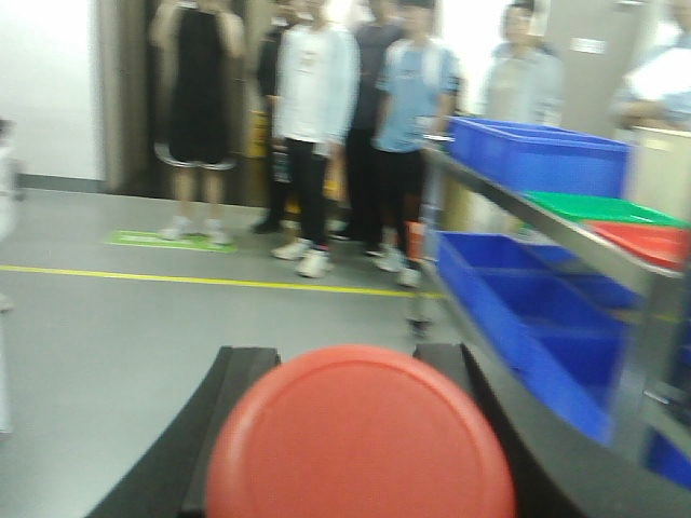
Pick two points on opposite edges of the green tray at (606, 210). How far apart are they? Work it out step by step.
Real size ≈ 32.9 cm
Edge pixels: (537, 204), (670, 216)
Apparent size = √((670 − 537)² + (216 − 204)²) = 134 px
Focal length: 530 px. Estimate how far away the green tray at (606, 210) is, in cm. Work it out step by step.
Distance from the camera = focal length × real size ÷ apparent size = 530 × 32.9 ÷ 134 = 130.1 cm
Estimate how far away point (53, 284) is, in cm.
266.3
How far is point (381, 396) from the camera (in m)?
0.078
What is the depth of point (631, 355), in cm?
93.8
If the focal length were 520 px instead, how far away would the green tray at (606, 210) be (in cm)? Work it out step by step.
Distance from the camera = focal length × real size ÷ apparent size = 520 × 32.9 ÷ 134 = 127.7 cm
